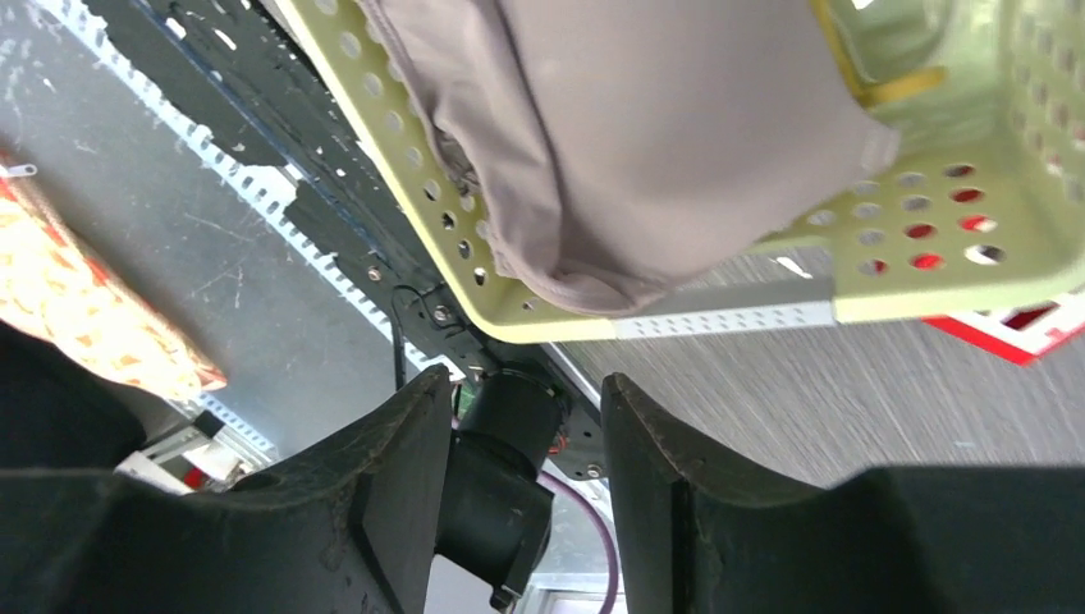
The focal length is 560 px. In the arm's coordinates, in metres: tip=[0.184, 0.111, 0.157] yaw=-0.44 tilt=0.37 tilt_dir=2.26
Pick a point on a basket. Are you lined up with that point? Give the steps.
Basket: pixel (951, 236)
Spot straight below the gripper: (601, 222)
Error right in the picture: about 0.113 m
Error up in the picture: about 0.014 m, ignoring height (the point only appears below the landing spot because of the viewpoint)
Picture right, in the arm's axes = (cos(yaw), sin(yaw)) = (cos(-0.44), sin(-0.44)) = (0.905, -0.426)
Picture up, in the arm's axes = (-sin(yaw), cos(yaw)) = (0.426, 0.905)
Move = error right * picture right + error up * picture up = 0.113 * (0.905, -0.426) + 0.014 * (0.426, 0.905) = (0.108, -0.035) m
New position = tip + move = (0.184, 0.111) + (0.108, -0.035) = (0.292, 0.076) m
Length of the move = sqrt(0.108^2 + (-0.035)^2) = 0.114 m
Lined up (within 0.02 m)? 0.114 >= 0.02, so no
